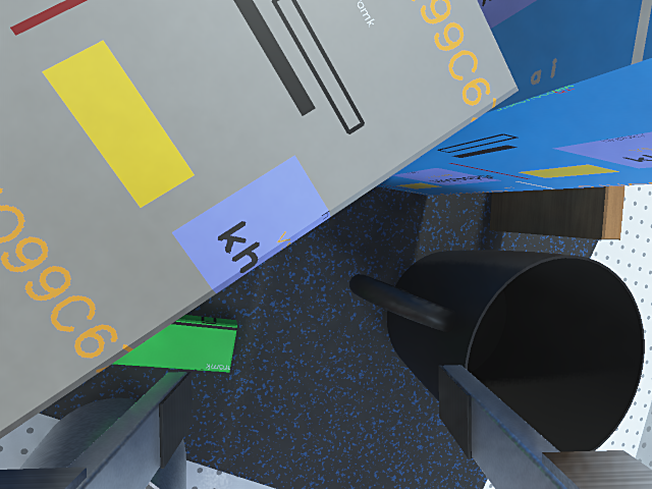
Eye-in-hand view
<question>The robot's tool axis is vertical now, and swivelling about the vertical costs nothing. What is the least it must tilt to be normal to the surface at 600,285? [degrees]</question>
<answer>88</answer>
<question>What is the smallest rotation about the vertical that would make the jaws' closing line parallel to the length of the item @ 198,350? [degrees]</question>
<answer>11</answer>
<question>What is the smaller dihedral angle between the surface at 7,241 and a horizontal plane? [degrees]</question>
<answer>0</answer>
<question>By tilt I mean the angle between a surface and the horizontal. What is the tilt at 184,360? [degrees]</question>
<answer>0</answer>
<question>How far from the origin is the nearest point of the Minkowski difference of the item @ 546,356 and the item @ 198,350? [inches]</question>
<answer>2.4</answer>
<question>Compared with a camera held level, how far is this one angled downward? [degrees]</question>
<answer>73</answer>
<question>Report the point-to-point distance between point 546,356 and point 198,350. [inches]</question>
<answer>7.3</answer>
